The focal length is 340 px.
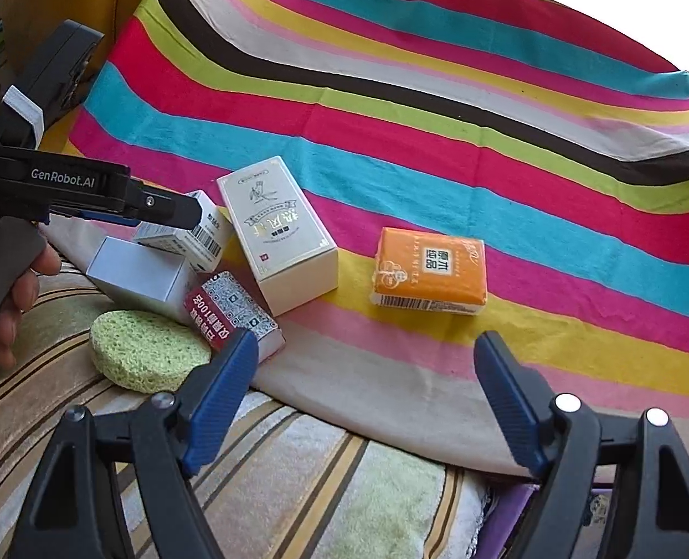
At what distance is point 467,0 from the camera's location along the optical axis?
0.38 metres

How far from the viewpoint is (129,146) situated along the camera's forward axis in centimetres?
33.0

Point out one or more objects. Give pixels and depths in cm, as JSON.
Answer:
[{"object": "striped cushion", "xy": [307, 505], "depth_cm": 12.9}, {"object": "orange tissue pack", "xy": [431, 270], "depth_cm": 21.4}]

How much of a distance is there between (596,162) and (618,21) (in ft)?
1.05

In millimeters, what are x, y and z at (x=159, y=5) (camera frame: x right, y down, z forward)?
(-261, -353, 293)

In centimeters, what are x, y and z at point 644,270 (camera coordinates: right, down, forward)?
(29.5, 0.2, 24.1)

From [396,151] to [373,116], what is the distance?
64 mm

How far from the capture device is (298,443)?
0.537 ft

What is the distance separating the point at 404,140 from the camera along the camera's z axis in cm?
32.1

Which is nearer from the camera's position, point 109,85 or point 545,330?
point 545,330

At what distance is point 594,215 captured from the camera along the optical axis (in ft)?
0.90

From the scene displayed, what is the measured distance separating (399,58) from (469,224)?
1.068ft

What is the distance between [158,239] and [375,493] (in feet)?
0.65

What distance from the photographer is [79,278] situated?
241 mm

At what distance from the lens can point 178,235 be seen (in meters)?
0.19

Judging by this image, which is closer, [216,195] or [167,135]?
[216,195]

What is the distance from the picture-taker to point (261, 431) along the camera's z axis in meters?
0.16

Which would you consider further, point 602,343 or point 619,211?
point 619,211
